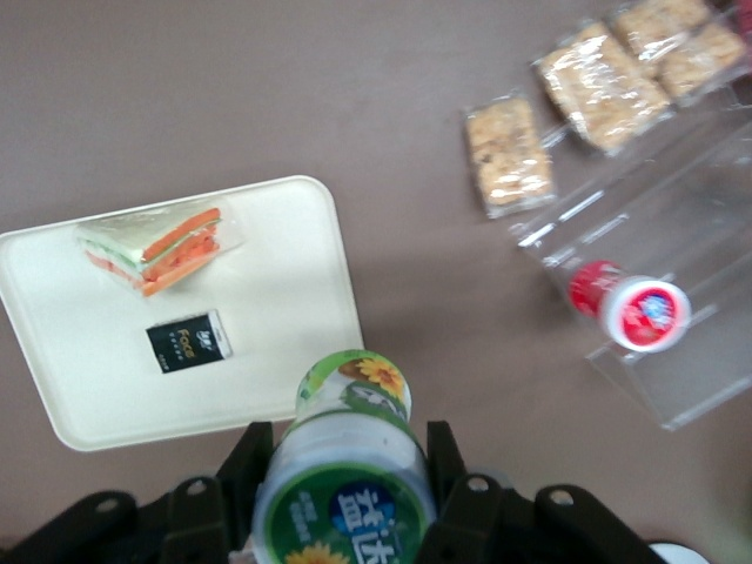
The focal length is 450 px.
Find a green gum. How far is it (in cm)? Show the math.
Position in the image: (347, 471)
Edge pixels: (273, 457), (424, 457)
Apparent size = 424 - 273 = 151 px
True size ≈ 4.4 cm
Depth = focal length × true size / apparent size = 450 × 4.4 / 151 = 13.1 cm
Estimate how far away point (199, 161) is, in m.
0.468
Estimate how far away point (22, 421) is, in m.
0.543
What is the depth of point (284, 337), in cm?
51.2
